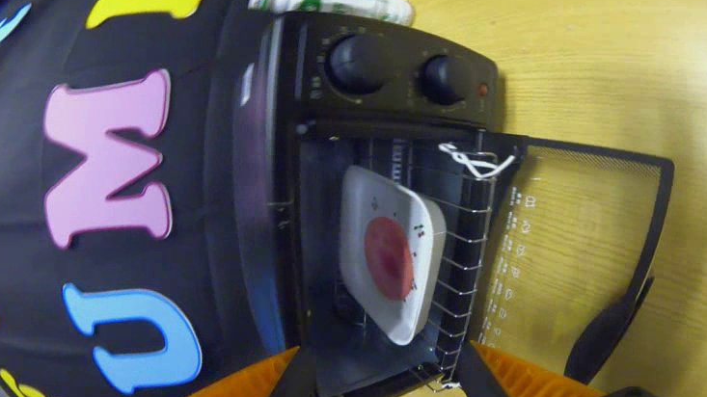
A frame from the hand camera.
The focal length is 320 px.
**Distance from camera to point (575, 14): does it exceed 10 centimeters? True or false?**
true

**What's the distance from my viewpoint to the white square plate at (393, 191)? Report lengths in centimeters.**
24.6 centimeters

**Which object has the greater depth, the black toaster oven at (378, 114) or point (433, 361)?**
point (433, 361)

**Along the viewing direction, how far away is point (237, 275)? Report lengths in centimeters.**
62.1 centimeters

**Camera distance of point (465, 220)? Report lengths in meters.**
0.217 meters

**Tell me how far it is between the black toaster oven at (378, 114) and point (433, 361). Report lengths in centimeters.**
24.7 centimeters

